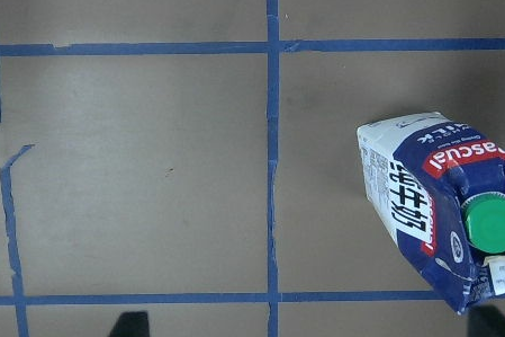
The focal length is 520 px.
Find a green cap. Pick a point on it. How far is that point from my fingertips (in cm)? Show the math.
Where the fingertips would meet: at (305, 319), depth ≈ 16.0 cm
Green cap: at (495, 223), depth ≈ 28.7 cm
Ahead = object depth - fingertip depth = 28.7 - 16.0 = 12.7 cm
Right of the fingertips ≈ 11.4 cm
Down from the fingertips ≈ -0.7 cm
Straight-line distance = sqrt(ahead^2 + right^2 + down^2) = sqrt(12.7^2 + 11.4^2 + (-0.7)^2) = 17.1 cm
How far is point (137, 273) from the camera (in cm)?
49.7
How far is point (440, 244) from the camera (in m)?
0.325
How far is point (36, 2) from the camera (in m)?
0.444
